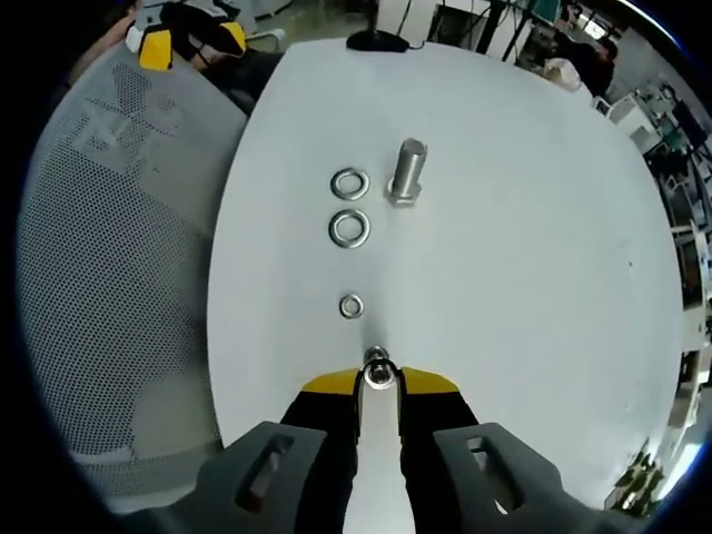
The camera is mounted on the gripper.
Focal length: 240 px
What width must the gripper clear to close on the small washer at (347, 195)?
3.5 centimeters

